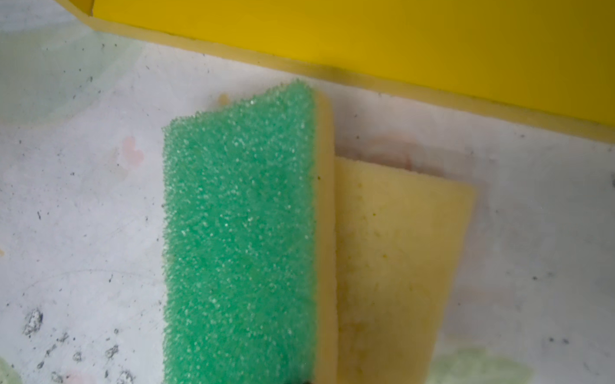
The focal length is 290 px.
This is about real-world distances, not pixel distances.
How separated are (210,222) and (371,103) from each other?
0.285 ft

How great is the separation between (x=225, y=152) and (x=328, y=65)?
0.193 feet

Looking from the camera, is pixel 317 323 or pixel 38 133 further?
pixel 38 133

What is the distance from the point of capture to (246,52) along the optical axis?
144 millimetres

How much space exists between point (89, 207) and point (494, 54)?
0.681 ft

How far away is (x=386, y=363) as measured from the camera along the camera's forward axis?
4.10 inches

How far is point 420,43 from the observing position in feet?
0.420

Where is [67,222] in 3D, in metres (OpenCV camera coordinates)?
(-0.140, 0.017, 0.163)

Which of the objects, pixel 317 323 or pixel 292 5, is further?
pixel 292 5

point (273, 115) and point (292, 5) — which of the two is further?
point (292, 5)

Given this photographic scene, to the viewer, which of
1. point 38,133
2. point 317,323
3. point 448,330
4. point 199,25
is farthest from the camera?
point 38,133

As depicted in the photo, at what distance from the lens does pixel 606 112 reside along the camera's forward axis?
0.372 feet

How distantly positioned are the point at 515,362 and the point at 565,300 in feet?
0.101

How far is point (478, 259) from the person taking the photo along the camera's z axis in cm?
12.4

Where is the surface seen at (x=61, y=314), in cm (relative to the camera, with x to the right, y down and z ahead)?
(-14.4, 6.7, 15.7)

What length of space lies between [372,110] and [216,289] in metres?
0.099

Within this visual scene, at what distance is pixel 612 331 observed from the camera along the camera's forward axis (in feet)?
0.368

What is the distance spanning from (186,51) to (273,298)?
13.2 centimetres

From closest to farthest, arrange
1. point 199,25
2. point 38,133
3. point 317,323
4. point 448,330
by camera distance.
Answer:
point 317,323, point 448,330, point 199,25, point 38,133

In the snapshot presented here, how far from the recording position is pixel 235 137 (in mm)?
110

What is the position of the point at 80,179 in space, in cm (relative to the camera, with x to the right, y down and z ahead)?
(-13.1, -0.6, 16.5)

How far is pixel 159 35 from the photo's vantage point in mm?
155

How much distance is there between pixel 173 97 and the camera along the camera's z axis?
0.524 ft
